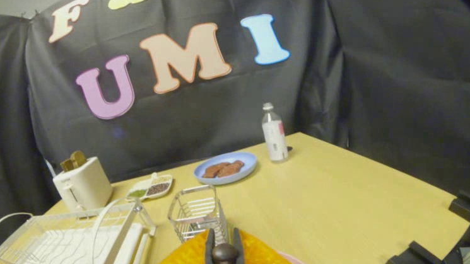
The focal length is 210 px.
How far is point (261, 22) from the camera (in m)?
0.803
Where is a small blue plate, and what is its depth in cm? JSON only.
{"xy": [228, 157], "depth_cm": 73.3}
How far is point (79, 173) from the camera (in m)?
0.520
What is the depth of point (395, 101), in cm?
62.4
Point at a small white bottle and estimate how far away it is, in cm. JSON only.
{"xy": [270, 123], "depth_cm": 60.2}
